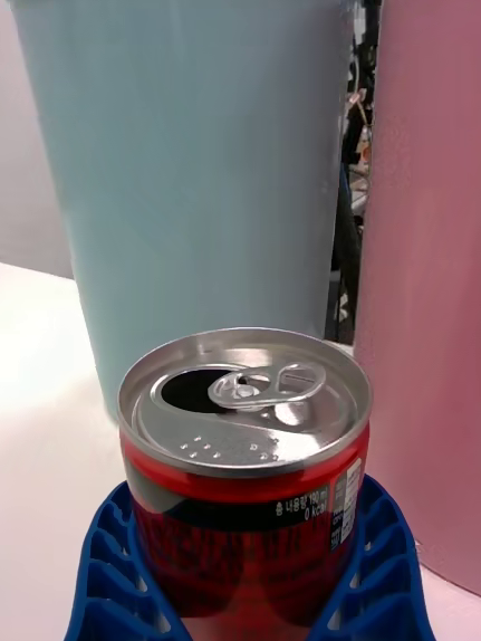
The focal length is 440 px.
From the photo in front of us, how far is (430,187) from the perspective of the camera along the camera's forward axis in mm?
131

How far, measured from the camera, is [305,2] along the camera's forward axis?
0.162m

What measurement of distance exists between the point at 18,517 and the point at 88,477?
0.121ft

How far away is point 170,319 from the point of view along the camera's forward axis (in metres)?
0.208

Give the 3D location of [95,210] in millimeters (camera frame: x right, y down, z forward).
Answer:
(-63, -48, 194)

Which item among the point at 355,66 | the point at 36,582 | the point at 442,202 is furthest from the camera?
the point at 355,66

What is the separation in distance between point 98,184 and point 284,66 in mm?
88

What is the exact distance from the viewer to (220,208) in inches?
7.23

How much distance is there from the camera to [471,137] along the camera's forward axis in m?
0.116

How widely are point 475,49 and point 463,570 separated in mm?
179

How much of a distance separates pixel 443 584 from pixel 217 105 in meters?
0.210

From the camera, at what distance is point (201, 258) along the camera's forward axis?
0.633ft

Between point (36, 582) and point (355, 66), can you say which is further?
point (355, 66)

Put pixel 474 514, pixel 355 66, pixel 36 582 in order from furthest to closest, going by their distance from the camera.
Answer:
1. pixel 355 66
2. pixel 36 582
3. pixel 474 514

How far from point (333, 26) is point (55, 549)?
0.825 ft

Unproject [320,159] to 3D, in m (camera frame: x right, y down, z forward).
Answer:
(0.036, -0.072, 0.199)

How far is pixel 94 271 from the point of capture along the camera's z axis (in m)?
0.215

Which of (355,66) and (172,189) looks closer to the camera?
(172,189)

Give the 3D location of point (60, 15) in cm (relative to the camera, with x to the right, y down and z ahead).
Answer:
(-6.4, -10.8, 15.8)

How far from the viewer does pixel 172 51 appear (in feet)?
0.509

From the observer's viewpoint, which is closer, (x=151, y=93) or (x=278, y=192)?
(x=151, y=93)

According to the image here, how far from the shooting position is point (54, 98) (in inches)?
7.05

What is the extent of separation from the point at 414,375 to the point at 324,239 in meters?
0.095
